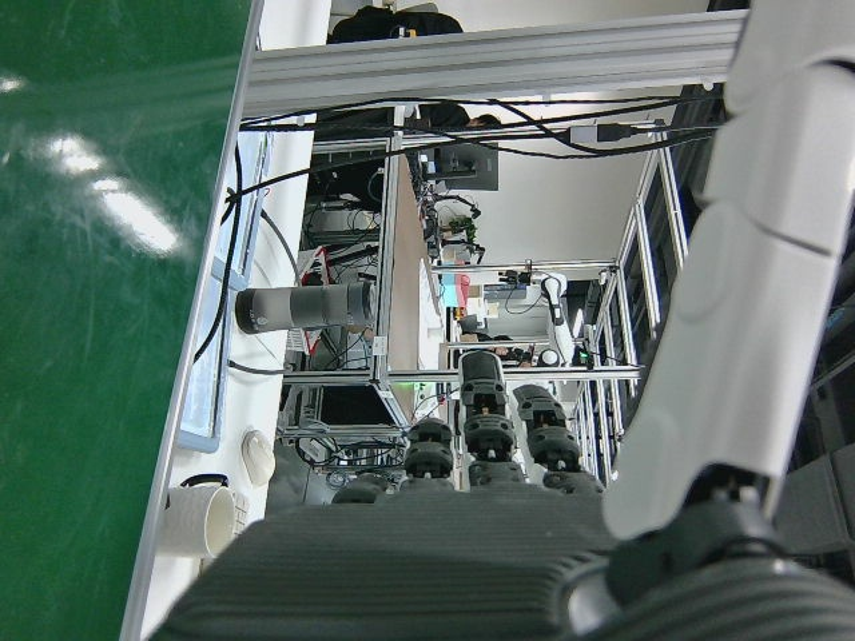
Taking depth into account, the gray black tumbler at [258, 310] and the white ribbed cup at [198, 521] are 0.399 m apart.
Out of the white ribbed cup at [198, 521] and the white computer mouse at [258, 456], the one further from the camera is the white computer mouse.
